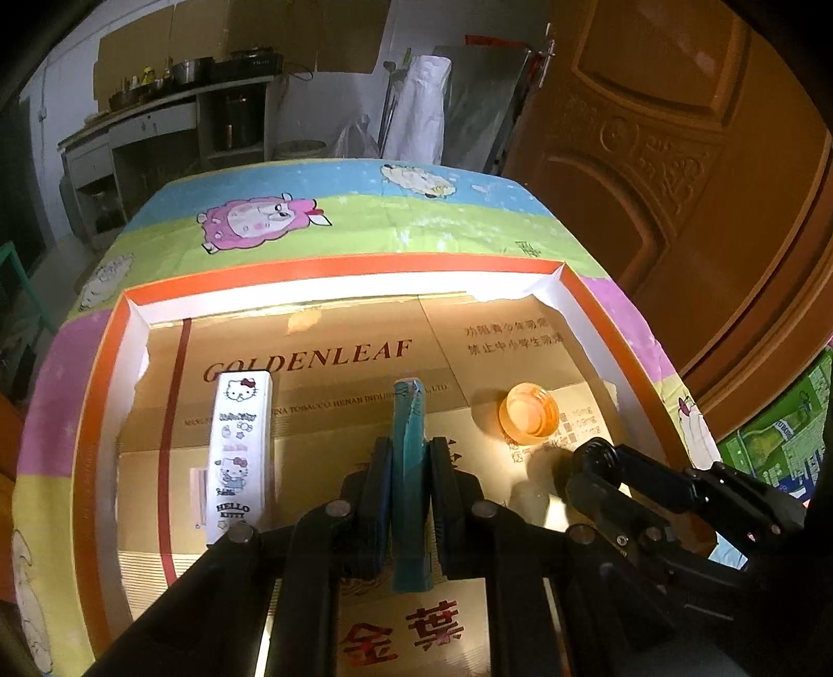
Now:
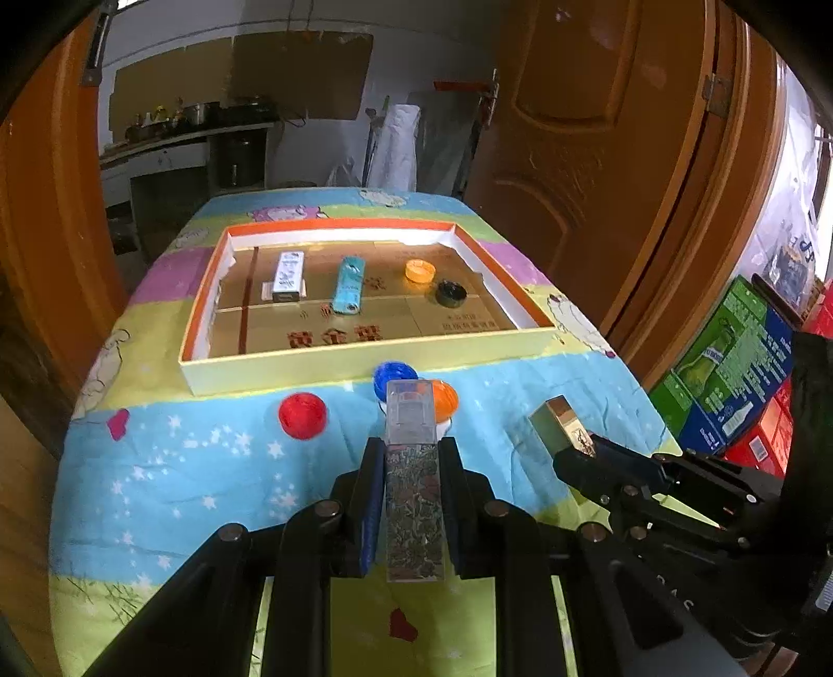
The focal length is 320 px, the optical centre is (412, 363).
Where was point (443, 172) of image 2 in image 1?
[475, 137]
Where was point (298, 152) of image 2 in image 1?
[305, 108]
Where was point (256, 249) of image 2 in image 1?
[187, 325]
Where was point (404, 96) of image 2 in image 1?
[429, 50]
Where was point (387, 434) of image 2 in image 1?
out of view
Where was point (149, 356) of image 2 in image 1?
[68, 615]
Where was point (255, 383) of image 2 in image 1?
out of view
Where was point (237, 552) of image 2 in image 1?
on the gripper
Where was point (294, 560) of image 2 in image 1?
on the gripper
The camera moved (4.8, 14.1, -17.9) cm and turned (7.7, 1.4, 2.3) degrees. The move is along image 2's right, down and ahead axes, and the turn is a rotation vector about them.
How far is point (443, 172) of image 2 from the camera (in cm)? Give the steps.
Same point in image 1: (475, 137)
Lens distortion: too large to triangulate
Estimated depth ≈ 143.7 cm
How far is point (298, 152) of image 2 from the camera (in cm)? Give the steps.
Same point in image 1: (305, 108)
Lens distortion: too large to triangulate
Estimated depth ≈ 163.8 cm
